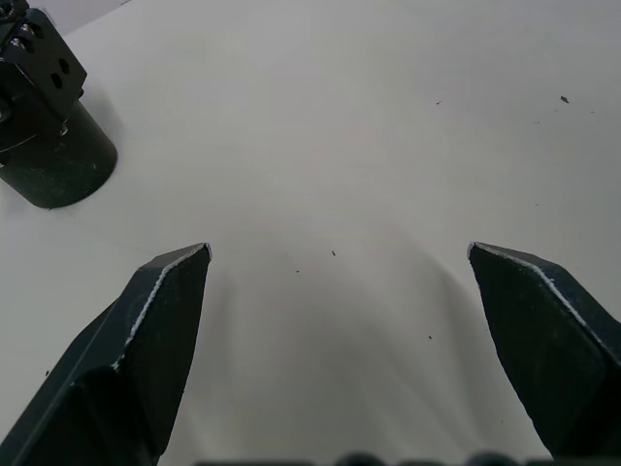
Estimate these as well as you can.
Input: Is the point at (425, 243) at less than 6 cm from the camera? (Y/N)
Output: N
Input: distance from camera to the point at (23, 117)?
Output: 15.4 cm
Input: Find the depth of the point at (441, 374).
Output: 11.3 cm
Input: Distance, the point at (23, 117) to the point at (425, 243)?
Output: 16.6 cm
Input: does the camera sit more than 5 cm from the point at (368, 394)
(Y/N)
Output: Y
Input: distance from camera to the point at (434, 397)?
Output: 11.0 cm
